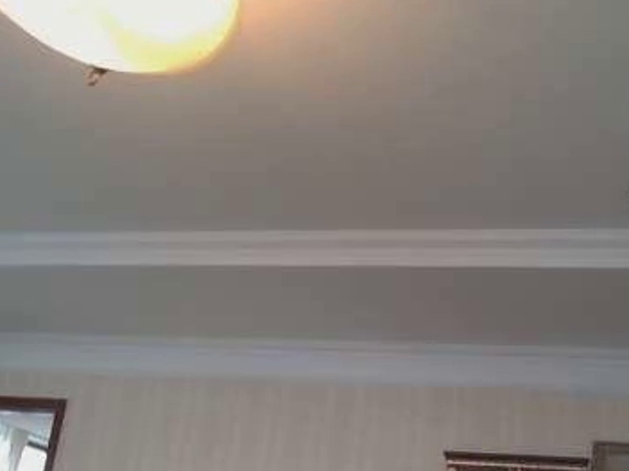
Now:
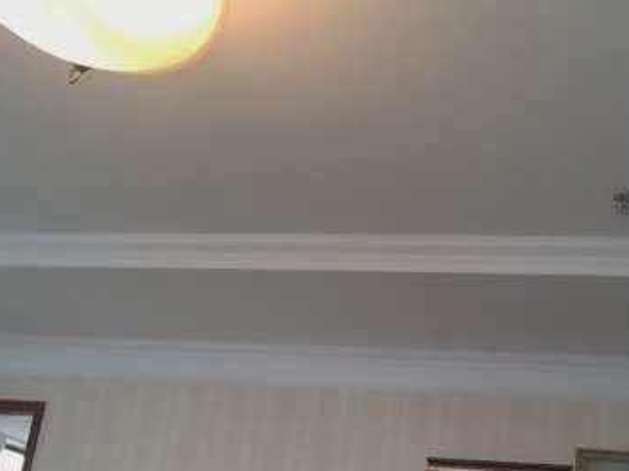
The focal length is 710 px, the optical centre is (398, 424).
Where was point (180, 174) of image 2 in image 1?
[196, 173]
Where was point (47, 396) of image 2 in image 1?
[68, 394]
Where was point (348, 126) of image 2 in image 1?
[362, 122]
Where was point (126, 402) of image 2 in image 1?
[145, 398]
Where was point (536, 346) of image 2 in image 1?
[552, 339]
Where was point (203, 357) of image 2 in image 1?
[221, 353]
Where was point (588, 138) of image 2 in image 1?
[603, 130]
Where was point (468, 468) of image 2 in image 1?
[485, 461]
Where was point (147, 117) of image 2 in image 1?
[164, 117]
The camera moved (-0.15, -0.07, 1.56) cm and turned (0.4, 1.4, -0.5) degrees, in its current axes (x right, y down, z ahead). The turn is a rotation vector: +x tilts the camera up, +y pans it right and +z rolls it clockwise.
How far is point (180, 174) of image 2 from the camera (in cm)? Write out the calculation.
Match in image 1: (196, 173)
Lens distortion: small
Without the rotation = (196, 173) rotated by (-0.4, -1.4, 0.5) degrees = (180, 175)
Parallax in y = 175 − 174 = 1 px, too small to triangulate
Depth ≈ 261.2 cm
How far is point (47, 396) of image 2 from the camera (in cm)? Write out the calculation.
Match in image 1: (68, 394)
Lens distortion: small
Without the rotation = (68, 394) rotated by (-0.4, -1.4, 0.5) degrees = (47, 396)
Parallax in x = 47 − 47 = 0 px, too small to triangulate
Depth ≈ 403.3 cm
